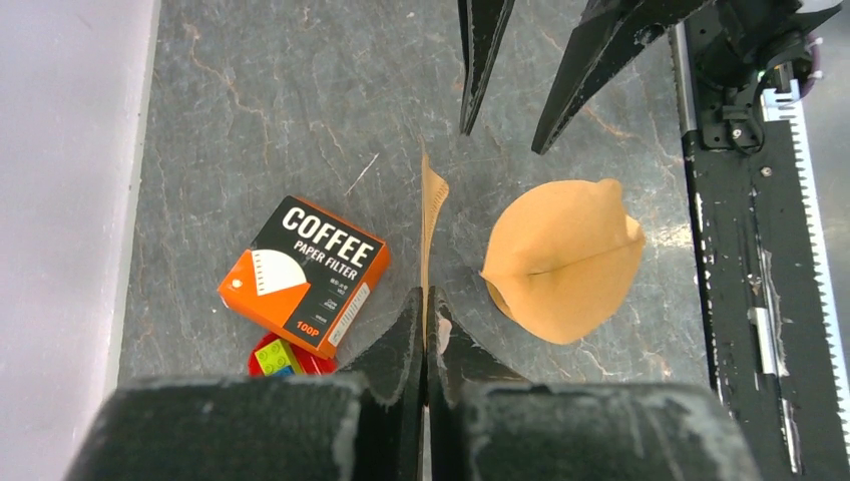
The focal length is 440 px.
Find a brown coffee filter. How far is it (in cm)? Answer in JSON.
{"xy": [561, 261], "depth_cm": 35.2}
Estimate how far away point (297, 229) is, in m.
0.482
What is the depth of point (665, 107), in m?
0.524
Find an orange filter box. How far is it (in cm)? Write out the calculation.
Position in the image: (299, 283)
Opposite edges: (272, 330), (337, 216)
Size in pixels = √((337 - 272)² + (330 - 216)²) = 131 px
True size ≈ 14.0 cm
Distance from the camera = focal length · true size / size in pixels = 440 · 14.0 / 131 = 47.0 cm
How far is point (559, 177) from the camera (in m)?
0.522
